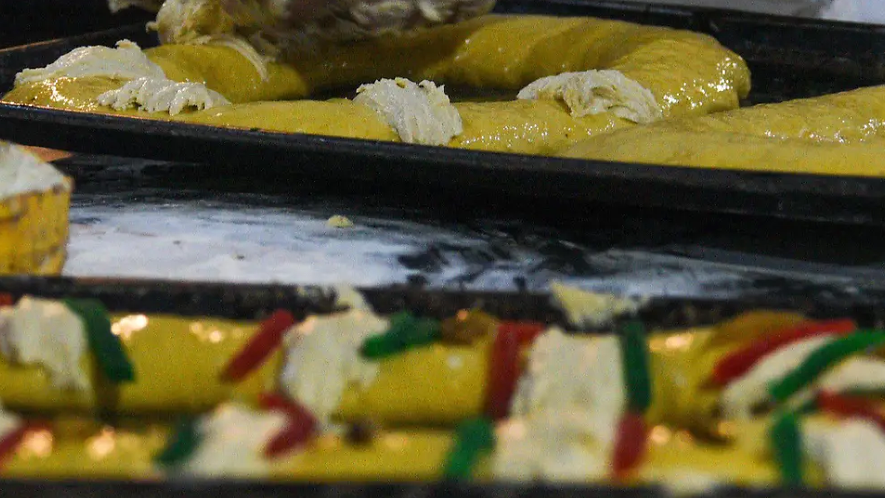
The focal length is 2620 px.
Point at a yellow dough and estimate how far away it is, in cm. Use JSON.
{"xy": [437, 63], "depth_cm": 137.3}
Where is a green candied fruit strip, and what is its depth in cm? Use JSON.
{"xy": [849, 350], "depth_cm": 87.7}
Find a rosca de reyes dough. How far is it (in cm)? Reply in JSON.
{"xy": [302, 402], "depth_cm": 89.0}
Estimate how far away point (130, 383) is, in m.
0.910
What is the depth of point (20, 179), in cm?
102.9
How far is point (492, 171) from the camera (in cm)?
107.7
